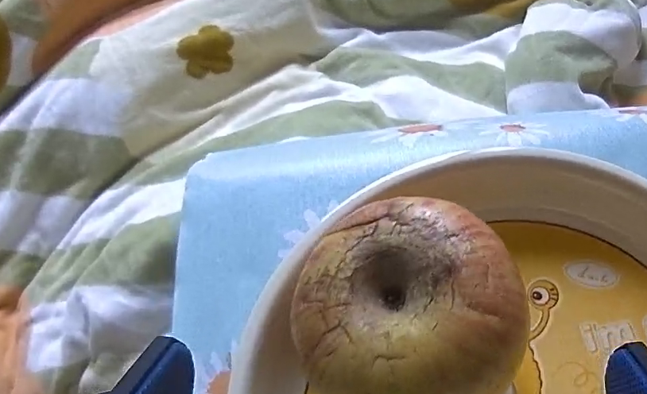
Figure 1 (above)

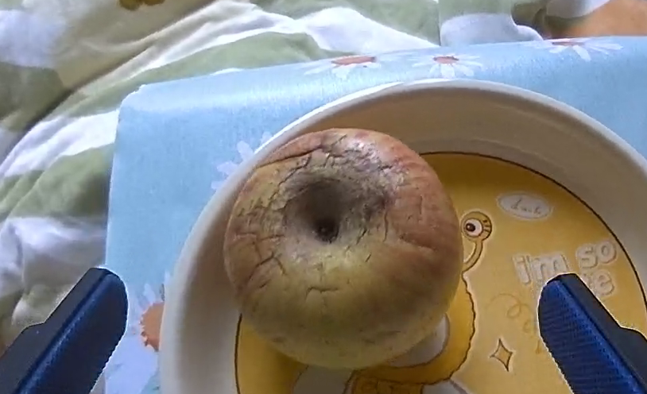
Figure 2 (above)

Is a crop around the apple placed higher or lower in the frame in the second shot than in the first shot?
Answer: higher
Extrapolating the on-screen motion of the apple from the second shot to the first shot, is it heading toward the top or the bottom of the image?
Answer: the bottom
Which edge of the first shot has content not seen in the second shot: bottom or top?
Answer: top
